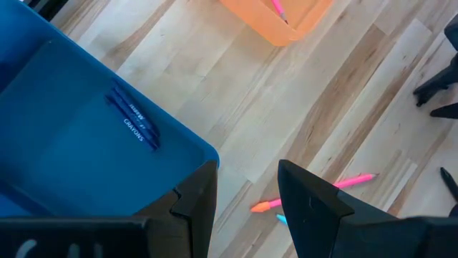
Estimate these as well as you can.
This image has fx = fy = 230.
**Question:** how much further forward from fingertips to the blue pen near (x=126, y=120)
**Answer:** Roughly 17cm.

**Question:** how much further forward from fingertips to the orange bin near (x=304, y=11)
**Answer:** Roughly 26cm.

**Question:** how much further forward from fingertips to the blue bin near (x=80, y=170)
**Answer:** Roughly 15cm.

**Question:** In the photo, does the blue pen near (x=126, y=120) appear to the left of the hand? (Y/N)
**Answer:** Y

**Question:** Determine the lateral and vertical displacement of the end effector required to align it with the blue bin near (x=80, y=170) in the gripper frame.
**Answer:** The alignment correction needed for the blue bin near (x=80, y=170) in the gripper's frame is 19cm left and 8cm down.

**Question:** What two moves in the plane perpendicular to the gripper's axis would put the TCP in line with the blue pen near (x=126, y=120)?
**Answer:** In the gripper's own frame, pointing the fingers straight at the blue pen near (x=126, y=120) calls for a shift of 14cm left and 3cm down.

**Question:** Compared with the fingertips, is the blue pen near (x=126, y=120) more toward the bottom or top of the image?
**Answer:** The blue pen near (x=126, y=120) is nearer the top of the image than the fingertips.

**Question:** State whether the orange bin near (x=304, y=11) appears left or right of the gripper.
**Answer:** Right, as far as I can tell.

